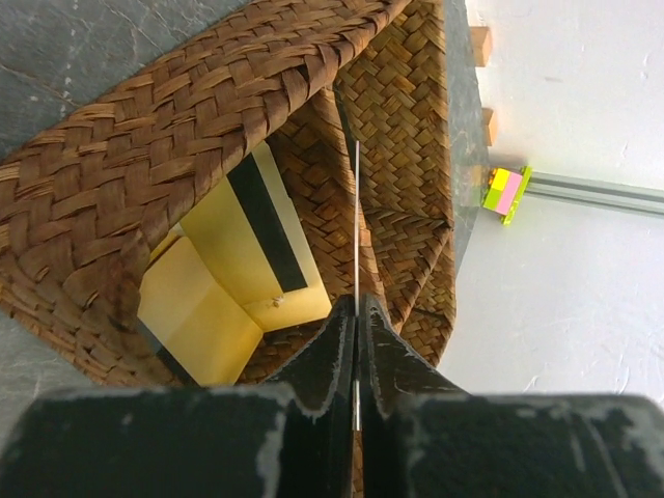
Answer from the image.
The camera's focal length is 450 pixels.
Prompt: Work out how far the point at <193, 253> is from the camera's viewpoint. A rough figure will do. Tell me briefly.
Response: The point at <193, 253> is at a depth of 19 cm.

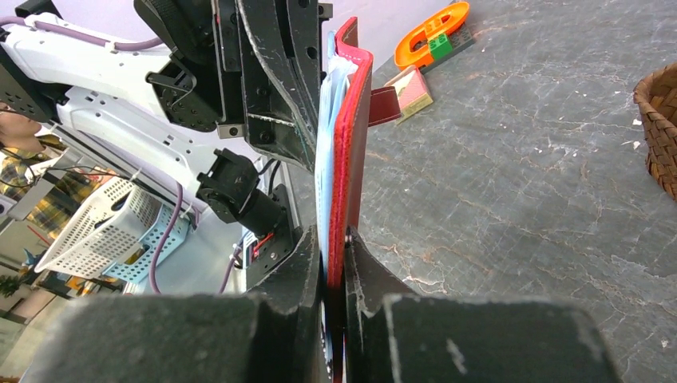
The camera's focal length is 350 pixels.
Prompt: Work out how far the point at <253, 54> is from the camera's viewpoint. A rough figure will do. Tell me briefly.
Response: The point at <253, 54> is at a depth of 22 cm.

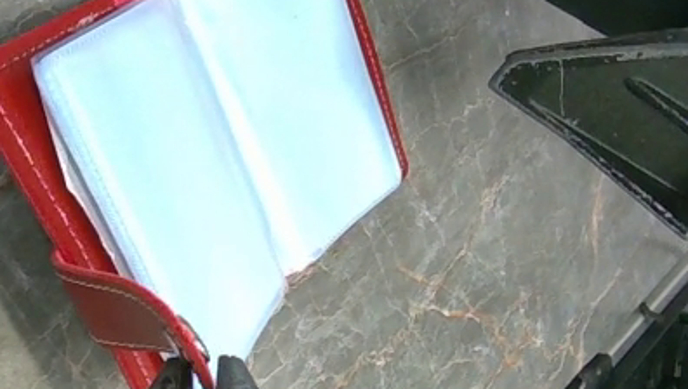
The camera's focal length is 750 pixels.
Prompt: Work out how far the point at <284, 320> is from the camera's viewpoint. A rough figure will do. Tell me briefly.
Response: The point at <284, 320> is at a depth of 25 cm.

